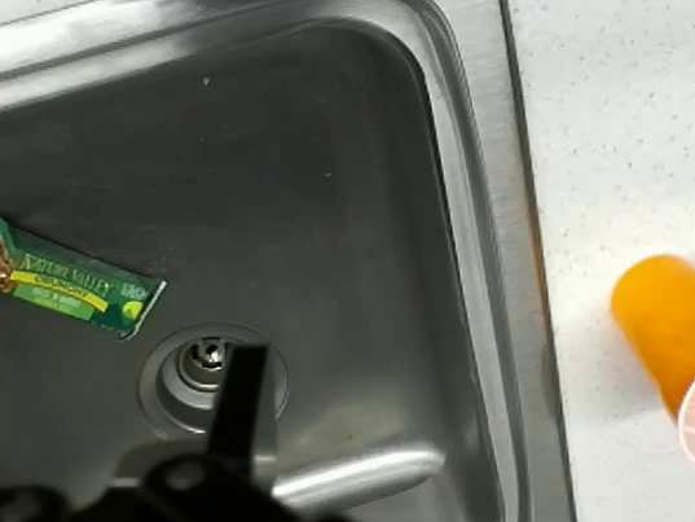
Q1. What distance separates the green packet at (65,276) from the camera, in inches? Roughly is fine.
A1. Approx. 25 in.

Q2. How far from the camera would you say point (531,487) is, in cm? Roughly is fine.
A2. Approx. 65 cm.

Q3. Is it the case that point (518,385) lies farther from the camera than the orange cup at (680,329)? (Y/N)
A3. Y.

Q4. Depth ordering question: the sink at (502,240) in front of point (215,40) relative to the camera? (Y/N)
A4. N.

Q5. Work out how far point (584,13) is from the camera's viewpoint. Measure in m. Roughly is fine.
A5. Approx. 0.50 m.

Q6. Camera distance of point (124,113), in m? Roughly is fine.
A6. Approx. 0.61 m.

